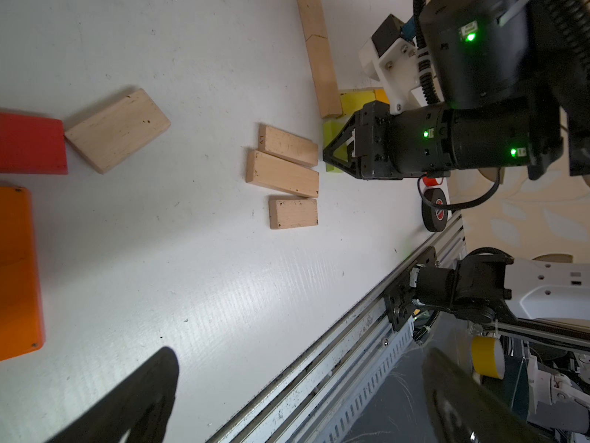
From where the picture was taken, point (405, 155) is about 0.244 metres away.
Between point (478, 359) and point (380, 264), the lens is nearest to point (380, 264).
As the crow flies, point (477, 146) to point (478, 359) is 0.646 metres.
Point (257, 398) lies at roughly 0.247 metres from the camera.
